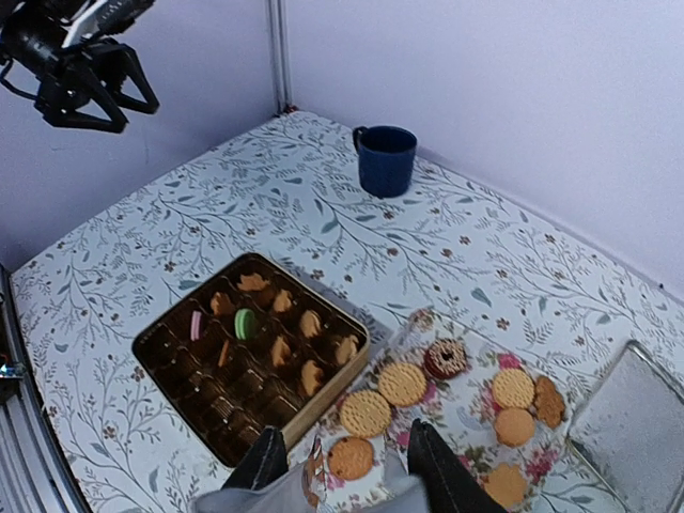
1. What's the range from the camera to the point at (75, 185) in millimeters? Format: JSON
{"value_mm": 550}
2. Which one is less deep in the scene, the point at (556, 312) or the point at (79, 424)? Format: JSON
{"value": "point at (79, 424)"}
3. I need the depth offset of the point at (117, 166) relative to the point at (516, 136), please. Answer in millimeters. Format: JSON
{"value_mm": 92}
4. Say the depth of the point at (604, 179). Answer in millimeters. Format: JSON
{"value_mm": 441}
5. depth from camera for the point at (133, 333)
Answer in millimeters. Format: JSON
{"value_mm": 388}
6. What is the true 3D distance from the point at (79, 424) to the point at (604, 179) in millimeters? Format: JSON
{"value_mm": 760}
7. Estimate the real-world distance between the point at (117, 166) and the point at (516, 136). Answer in millimeters. Format: JSON
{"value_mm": 723}
